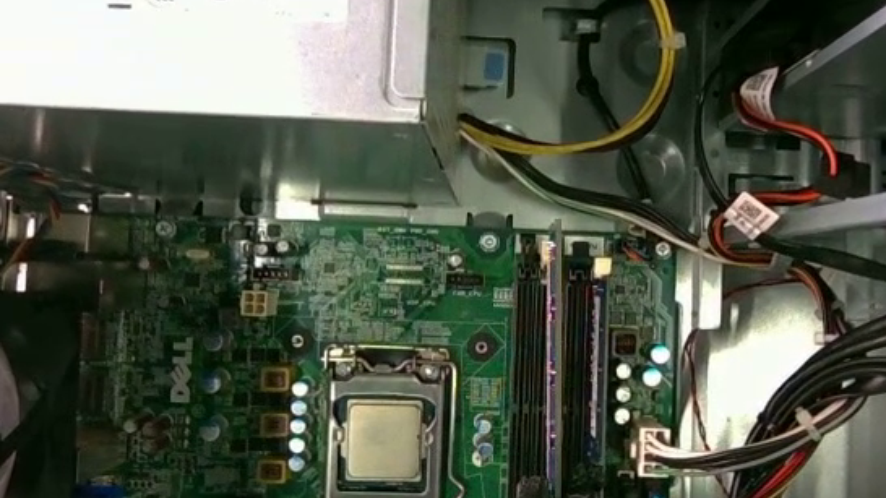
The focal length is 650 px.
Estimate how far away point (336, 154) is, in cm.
16.4
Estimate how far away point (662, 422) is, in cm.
26.2
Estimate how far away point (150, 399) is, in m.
0.26
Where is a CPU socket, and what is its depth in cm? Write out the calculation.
Location: (387, 391)
Edge pixels: (328, 434), (443, 434)
Size in the image = 443 - 328 = 115 px
True size ≈ 4.6 cm
Distance = focal length * true size / size in the image = 650 * 4.6 / 115 = 26.0 cm
